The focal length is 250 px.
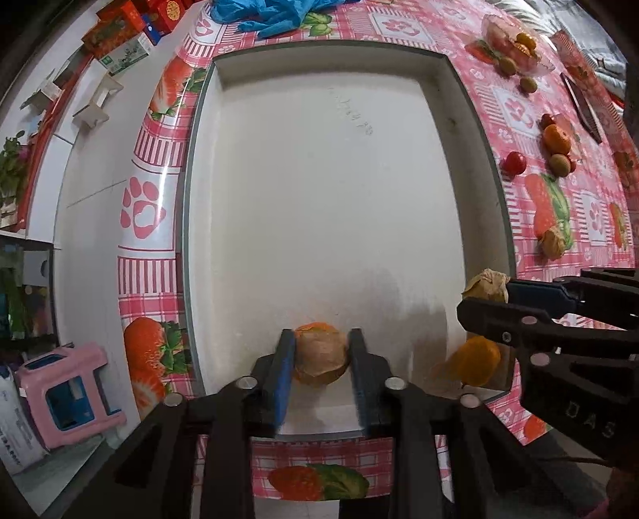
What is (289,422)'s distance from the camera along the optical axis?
5.65 inches

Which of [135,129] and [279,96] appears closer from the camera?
[135,129]

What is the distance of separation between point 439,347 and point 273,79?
263 millimetres

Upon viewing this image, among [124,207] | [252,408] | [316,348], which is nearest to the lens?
[252,408]

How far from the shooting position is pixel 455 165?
0.558ft

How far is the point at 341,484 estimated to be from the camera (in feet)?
0.47

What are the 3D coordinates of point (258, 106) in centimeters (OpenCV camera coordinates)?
(-5.2, -12.9, 17.6)

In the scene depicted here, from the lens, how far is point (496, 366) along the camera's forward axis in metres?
0.13

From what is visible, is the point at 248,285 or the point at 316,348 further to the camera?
the point at 248,285

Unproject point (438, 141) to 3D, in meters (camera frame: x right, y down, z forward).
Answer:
(0.097, -0.099, 0.172)

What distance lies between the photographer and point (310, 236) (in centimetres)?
16.5

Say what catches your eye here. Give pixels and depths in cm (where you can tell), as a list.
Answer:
- cherry tomato (514, 162): 16.1 cm
- husked orange berry (319, 360): 10.5 cm
- mandarin (556, 139)
- kiwi (558, 163)
- white tray (319, 179): 16.9 cm
- pink stool (66, 388)

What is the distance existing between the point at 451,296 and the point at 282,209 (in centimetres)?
13.6

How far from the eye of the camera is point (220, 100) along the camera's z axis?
0.578 ft

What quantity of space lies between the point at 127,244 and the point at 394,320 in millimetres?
192

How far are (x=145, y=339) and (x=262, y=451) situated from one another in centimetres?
12.5

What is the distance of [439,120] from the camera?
174 mm

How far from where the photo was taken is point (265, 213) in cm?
16.7
